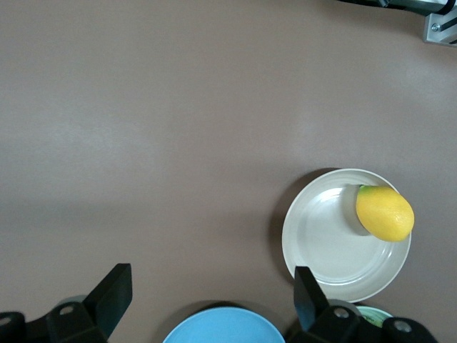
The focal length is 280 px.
the lemon at column 384, row 212 approach depth from the gripper tips: 20 cm
measured fingertip distance to the beige plate at column 328, row 242: 29 cm
the blue plate at column 225, row 329 in-plane TCP correction: 0 cm right, 18 cm down
depth reading for the blue plate at column 225, row 329: 40 cm
hand lateral shift for the lemon at column 384, row 212: 21 cm right
